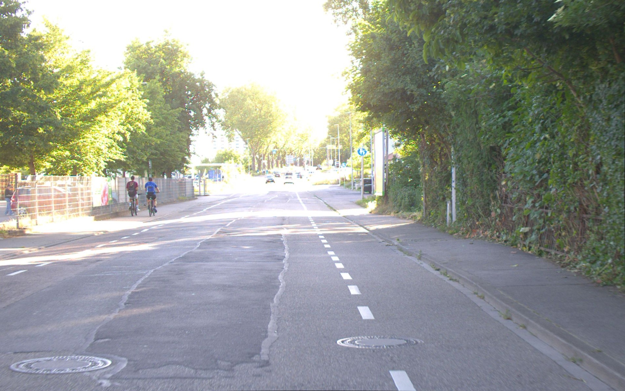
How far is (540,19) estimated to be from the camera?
41.5ft

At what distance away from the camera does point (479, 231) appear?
24.8m

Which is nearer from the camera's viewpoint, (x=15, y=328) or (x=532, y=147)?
(x=15, y=328)

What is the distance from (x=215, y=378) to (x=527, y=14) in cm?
590

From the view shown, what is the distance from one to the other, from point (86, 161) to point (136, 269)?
91.4 ft

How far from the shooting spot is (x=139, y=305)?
12467 mm

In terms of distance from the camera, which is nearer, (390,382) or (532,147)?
(390,382)

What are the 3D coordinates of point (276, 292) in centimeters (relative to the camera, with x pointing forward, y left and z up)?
(1380, 42, -123)

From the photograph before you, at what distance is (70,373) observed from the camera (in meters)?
8.29

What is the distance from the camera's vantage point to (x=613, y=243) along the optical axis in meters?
14.3

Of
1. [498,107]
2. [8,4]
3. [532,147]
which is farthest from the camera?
[8,4]

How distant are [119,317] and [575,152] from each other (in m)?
8.01

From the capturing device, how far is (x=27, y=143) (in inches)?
1194

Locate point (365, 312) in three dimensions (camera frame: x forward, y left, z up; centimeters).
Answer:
(1198, -59, -129)

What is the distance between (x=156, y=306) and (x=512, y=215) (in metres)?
11.3

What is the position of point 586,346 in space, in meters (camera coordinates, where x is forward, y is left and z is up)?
(9.14, -2.26, -1.26)

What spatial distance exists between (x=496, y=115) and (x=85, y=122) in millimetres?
14277

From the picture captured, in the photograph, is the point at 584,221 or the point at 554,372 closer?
the point at 554,372

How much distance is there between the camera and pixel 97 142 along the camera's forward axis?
3829cm

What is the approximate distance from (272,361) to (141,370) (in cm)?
103

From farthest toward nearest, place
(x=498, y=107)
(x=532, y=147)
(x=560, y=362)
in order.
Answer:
(x=498, y=107), (x=532, y=147), (x=560, y=362)

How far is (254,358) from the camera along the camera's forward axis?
902 cm

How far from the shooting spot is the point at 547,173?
19238 millimetres
